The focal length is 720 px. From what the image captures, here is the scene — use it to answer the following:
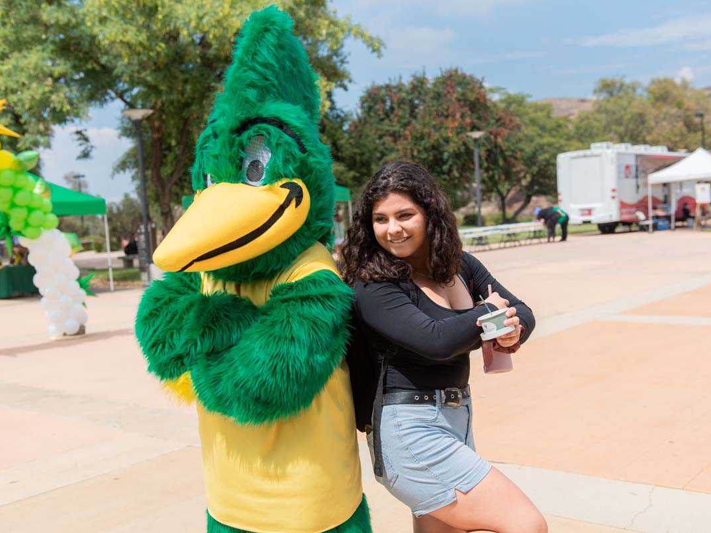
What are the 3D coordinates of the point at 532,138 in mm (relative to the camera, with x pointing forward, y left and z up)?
(45907, -11337, 8242)

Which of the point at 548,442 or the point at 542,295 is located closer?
the point at 548,442

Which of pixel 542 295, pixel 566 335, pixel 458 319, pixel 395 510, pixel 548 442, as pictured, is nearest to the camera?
pixel 458 319

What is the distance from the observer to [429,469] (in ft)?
6.36

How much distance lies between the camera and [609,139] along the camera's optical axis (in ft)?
199

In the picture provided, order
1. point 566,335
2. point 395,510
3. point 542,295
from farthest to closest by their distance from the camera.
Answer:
point 542,295, point 566,335, point 395,510

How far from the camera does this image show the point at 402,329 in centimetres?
187

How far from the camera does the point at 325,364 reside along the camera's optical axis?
191 cm

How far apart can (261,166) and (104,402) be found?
4.43m

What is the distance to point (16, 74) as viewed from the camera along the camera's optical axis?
16.0 m

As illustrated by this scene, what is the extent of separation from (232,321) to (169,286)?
319 millimetres

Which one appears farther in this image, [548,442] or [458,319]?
[548,442]

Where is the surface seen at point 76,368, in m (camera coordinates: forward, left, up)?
(7.34, 2.86, -1.04)

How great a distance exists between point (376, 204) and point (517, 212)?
4728cm

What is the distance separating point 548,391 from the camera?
215 inches

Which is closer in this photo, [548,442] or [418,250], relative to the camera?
[418,250]

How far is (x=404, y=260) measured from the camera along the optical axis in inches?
81.7

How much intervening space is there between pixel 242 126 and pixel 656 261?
14.5 metres

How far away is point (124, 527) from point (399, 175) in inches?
92.6

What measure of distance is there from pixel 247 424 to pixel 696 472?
111 inches

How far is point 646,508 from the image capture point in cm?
331

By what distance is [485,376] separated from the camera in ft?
20.3

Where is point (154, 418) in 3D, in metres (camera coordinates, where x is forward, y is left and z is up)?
(5.28, 1.49, -1.13)
